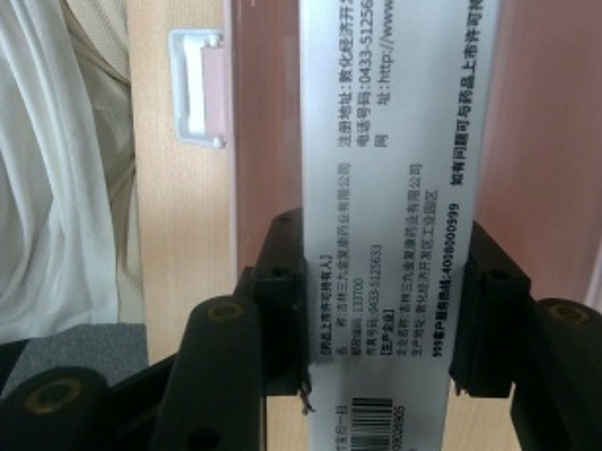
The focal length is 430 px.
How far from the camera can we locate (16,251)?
344 mm

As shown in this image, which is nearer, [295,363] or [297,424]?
[295,363]

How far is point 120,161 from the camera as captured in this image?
35.4 cm

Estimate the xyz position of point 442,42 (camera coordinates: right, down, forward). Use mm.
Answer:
(22, -28, 65)

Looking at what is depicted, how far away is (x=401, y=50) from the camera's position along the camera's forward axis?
66 mm

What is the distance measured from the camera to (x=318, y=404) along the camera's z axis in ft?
0.30

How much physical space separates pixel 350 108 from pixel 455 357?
0.05 meters

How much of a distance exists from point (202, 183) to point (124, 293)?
0.484 feet

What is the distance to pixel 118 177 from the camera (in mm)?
357

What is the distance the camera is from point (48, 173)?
327 mm

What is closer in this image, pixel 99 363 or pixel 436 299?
pixel 436 299

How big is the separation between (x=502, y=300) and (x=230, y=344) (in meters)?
0.05

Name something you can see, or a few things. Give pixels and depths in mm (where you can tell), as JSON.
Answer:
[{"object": "pink box", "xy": [551, 138]}, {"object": "white carton", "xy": [391, 187], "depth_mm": 74}]

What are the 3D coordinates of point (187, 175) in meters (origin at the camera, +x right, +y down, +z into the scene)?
(-0.079, -0.035, 0.302)

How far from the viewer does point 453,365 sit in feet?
0.28

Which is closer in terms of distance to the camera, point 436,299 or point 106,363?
point 436,299

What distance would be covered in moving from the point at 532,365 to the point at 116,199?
353 millimetres

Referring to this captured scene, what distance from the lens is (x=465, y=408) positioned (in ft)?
1.18
